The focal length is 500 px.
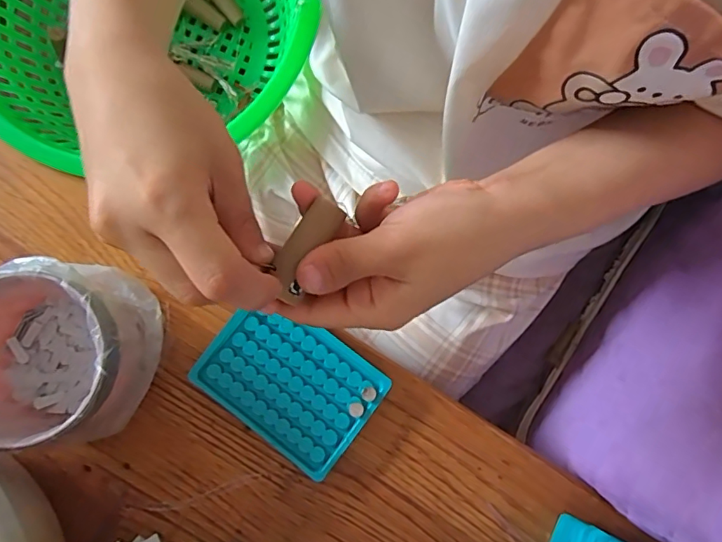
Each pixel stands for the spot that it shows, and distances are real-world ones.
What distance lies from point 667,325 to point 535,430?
0.521 feet

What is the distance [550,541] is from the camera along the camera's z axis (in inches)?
15.23

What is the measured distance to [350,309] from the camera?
0.233 meters

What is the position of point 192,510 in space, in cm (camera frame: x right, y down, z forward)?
(-13.0, 18.5, 38.4)

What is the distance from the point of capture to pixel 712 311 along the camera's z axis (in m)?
0.380

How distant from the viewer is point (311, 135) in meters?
0.448

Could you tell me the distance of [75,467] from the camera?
15.15 inches

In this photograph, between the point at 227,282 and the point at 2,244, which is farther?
the point at 2,244

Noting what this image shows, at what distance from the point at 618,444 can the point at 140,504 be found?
14.55 inches

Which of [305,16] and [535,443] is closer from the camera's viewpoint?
[305,16]

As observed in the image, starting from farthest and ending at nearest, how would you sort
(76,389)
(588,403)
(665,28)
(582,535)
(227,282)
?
1. (588,403)
2. (76,389)
3. (582,535)
4. (665,28)
5. (227,282)

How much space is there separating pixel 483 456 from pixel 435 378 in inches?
2.92

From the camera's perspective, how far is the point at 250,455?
0.394 metres

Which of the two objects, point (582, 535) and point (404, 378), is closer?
point (582, 535)

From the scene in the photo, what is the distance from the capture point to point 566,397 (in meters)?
0.473

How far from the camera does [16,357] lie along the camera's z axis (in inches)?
15.23

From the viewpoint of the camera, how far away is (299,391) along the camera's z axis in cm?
39.1

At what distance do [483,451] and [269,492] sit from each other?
17.2cm

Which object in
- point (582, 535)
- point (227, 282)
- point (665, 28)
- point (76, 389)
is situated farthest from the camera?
point (76, 389)

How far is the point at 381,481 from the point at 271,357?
0.131 metres

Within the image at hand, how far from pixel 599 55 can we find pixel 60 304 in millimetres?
397

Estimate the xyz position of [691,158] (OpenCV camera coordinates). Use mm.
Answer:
(178, -60, 275)

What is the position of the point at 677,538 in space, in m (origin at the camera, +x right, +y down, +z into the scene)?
(0.199, 0.169, 0.322)
